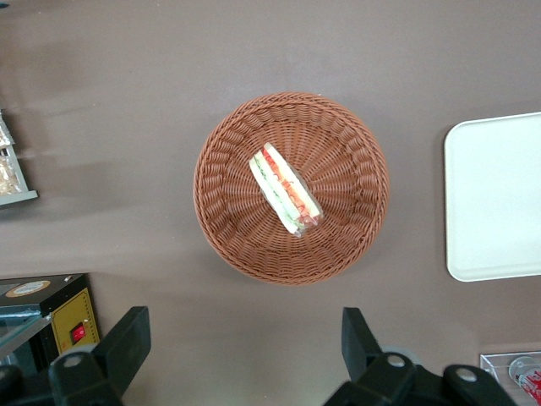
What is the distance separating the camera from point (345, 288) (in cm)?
57.4

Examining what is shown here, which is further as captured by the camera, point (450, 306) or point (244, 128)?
point (450, 306)

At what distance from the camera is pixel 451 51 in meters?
0.490

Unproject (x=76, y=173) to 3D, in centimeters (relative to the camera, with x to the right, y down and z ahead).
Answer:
(-33.7, -5.8, 56.0)

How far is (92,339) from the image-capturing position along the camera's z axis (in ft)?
1.929

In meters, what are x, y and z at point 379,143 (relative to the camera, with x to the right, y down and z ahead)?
(0.171, -0.102, 0.522)

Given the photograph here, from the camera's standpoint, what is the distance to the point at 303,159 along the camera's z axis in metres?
0.514

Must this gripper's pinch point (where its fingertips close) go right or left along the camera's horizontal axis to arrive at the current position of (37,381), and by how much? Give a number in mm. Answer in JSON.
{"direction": "left", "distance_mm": 62}

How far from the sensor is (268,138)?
518 mm

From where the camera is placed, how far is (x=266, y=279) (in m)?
0.520

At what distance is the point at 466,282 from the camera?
0.556 meters

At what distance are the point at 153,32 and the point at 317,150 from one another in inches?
12.43

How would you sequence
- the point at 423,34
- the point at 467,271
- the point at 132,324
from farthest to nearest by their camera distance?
the point at 467,271 → the point at 423,34 → the point at 132,324

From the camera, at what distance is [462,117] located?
507mm

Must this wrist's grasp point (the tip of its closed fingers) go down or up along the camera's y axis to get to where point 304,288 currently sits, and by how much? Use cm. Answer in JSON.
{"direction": "down", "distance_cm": 9.1}

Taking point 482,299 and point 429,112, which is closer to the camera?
point 429,112

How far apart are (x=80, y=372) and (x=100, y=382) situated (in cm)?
1.5

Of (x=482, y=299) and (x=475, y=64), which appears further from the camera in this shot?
(x=482, y=299)

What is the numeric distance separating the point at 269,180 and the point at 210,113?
0.159 m

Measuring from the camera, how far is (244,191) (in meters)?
0.537

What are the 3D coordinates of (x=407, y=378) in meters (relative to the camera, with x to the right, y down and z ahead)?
(0.040, 0.050, 0.096)

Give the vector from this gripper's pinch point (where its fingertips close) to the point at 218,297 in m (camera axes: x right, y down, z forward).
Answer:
(-0.086, 0.110, 0.428)

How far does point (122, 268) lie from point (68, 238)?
110 millimetres

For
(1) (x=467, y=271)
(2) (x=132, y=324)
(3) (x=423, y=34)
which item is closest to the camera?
(2) (x=132, y=324)

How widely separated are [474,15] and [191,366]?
29.69 inches

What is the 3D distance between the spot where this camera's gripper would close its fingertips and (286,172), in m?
0.316

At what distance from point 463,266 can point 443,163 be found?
0.590 ft
